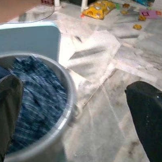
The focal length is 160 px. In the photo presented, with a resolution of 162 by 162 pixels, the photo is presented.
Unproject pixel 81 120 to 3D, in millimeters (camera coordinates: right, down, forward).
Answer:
(1, 246, 1014)

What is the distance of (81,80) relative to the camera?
1232mm

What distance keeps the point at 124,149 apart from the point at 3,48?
0.804 metres

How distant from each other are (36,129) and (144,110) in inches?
12.79

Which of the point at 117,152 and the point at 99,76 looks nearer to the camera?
the point at 117,152

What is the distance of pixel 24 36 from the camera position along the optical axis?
51.7 cm

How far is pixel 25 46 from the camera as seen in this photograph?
53.7 centimetres

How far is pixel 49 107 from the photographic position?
0.404m

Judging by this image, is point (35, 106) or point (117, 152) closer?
point (35, 106)

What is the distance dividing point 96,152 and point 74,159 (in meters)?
0.130

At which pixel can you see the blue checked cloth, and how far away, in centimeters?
(36, 99), 39.2 centimeters

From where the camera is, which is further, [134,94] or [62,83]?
[62,83]

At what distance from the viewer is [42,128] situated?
0.372 metres

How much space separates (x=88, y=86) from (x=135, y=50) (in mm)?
605

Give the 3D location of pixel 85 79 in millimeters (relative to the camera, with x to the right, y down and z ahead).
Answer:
(28, -11, 1238)

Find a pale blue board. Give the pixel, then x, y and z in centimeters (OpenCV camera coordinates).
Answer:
[14,39], at (-21.6, -13.5, 51.4)

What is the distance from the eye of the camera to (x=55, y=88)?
0.457 m

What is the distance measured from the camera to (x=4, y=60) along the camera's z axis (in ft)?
1.605

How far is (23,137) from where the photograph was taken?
347 mm
